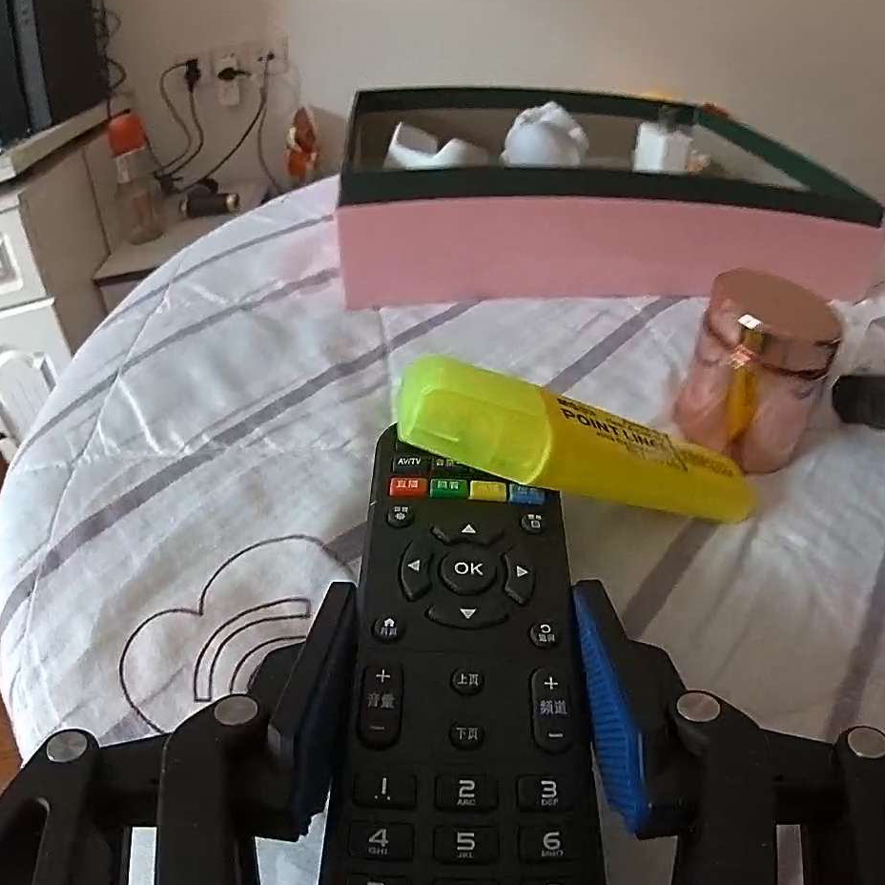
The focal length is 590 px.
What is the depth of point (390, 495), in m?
0.13
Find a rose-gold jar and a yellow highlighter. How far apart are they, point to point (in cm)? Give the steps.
Rose-gold jar: at (768, 341), depth ~ 14.6 cm
Yellow highlighter: at (508, 427), depth ~ 12.1 cm
Gap in the image plane ~ 8.0 cm
Depth gap = 14.6 - 12.1 = 2.5 cm
Straight-line distance = sqrt(gap in the image plane**2 + depth gap**2) = sqrt(8.0**2 + 2.5**2) = 8.4 cm
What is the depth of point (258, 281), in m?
0.25
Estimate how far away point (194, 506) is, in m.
0.15
